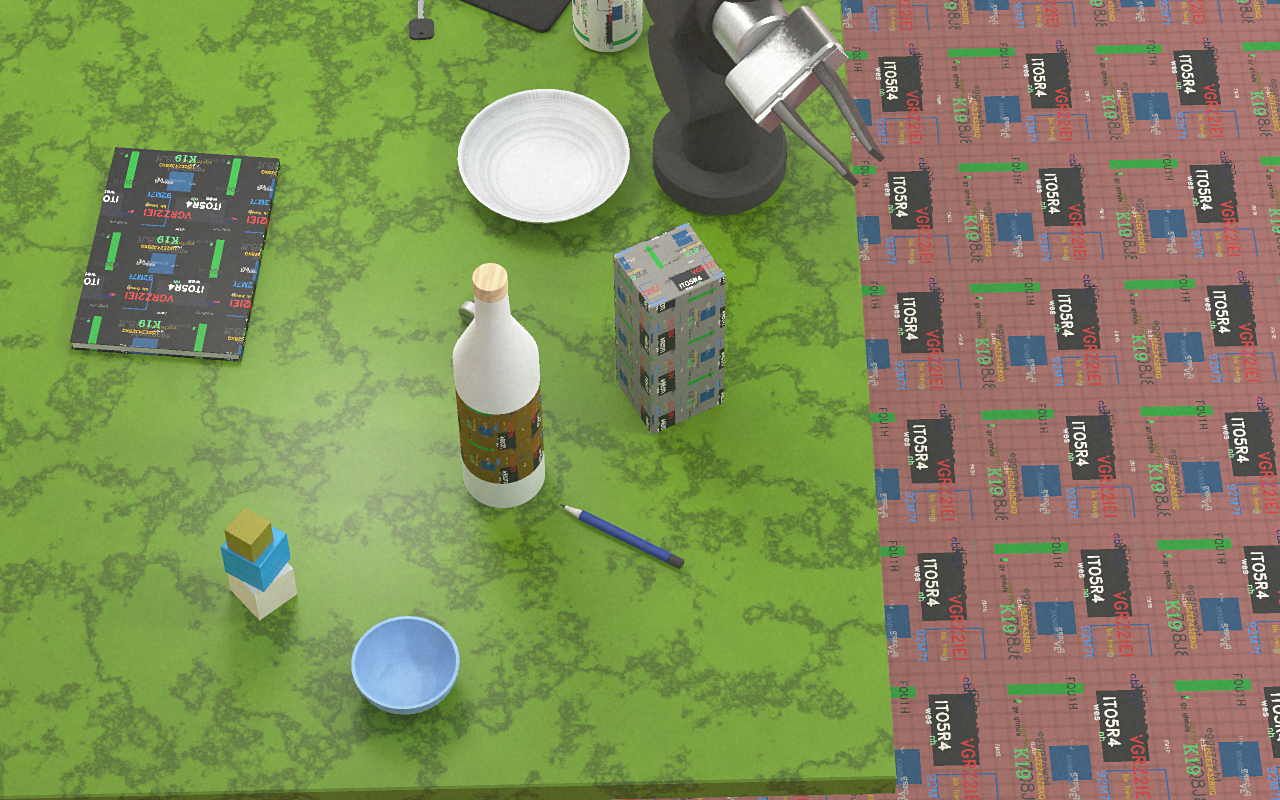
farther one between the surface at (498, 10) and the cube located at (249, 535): the surface at (498, 10)
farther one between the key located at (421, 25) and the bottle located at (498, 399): the key
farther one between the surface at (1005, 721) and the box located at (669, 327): the surface at (1005, 721)
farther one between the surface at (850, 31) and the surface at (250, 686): the surface at (850, 31)
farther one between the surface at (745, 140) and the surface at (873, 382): the surface at (873, 382)
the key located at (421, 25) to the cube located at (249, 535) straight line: 2.3 ft
